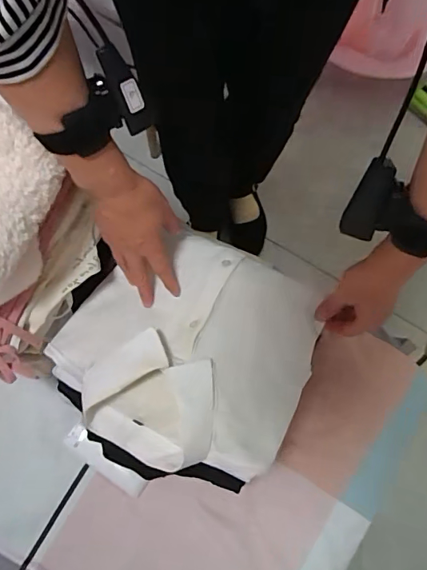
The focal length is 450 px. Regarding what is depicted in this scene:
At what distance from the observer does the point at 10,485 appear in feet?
1.99

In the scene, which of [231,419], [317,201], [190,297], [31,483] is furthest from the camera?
[317,201]

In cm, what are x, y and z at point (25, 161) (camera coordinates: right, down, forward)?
(-17.1, -11.0, 41.4)

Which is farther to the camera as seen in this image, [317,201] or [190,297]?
[317,201]

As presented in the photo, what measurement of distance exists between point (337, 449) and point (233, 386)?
0.740 feet

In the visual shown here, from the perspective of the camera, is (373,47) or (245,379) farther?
(373,47)

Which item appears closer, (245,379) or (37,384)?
(245,379)

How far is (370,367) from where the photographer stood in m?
0.63

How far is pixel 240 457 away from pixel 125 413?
0.470 feet

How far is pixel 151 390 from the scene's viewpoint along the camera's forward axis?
19.44 inches

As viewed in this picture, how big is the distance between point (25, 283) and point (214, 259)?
0.714 ft

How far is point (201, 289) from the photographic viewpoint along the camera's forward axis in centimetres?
54.6

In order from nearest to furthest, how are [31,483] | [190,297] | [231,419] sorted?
[231,419] → [190,297] → [31,483]

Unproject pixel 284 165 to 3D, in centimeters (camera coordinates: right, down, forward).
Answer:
(17.1, -28.7, 111.9)

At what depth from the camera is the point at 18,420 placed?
2.112ft

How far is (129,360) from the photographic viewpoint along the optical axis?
50.2cm

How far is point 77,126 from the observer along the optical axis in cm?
39.6

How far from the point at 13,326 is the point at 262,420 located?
0.965ft

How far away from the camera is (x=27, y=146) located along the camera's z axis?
0.41 metres

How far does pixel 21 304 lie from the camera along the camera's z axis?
48.5 cm

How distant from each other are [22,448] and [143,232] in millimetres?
393

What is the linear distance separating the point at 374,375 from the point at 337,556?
25.0cm

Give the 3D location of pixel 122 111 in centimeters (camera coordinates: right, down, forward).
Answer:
(-7.9, -15.0, 40.5)
